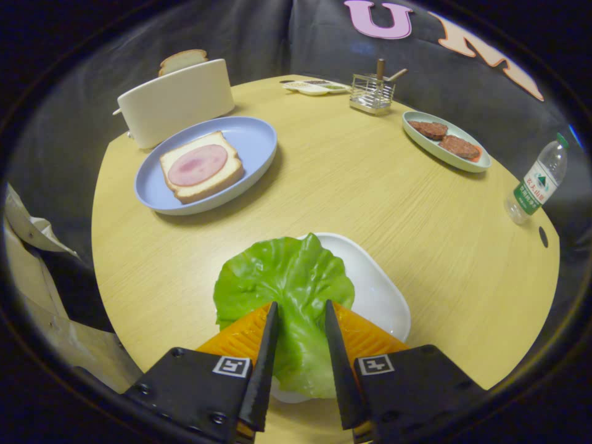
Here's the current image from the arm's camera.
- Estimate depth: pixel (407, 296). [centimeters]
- 15.4 cm
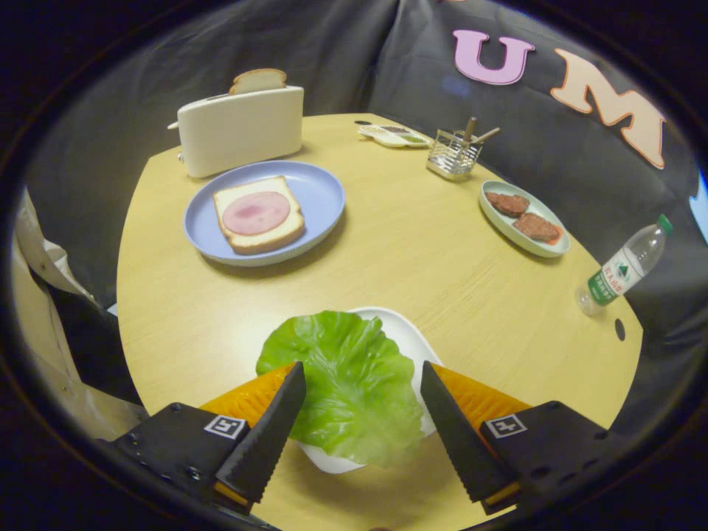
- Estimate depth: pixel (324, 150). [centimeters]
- 46.1 cm
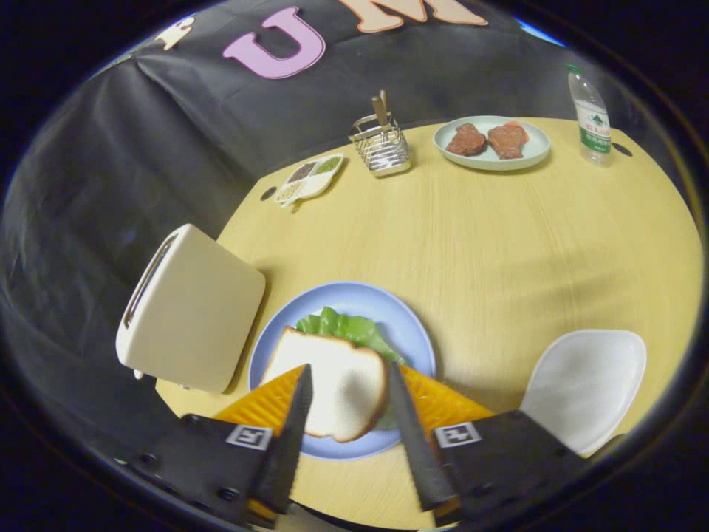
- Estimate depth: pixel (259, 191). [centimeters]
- 68.7 cm
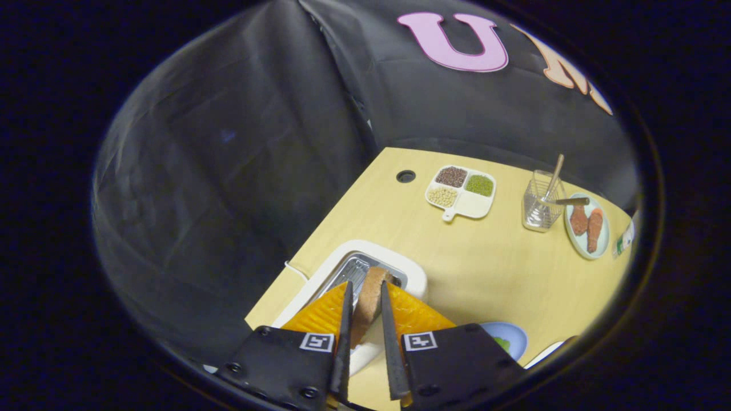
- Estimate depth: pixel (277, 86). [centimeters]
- 42.1 cm
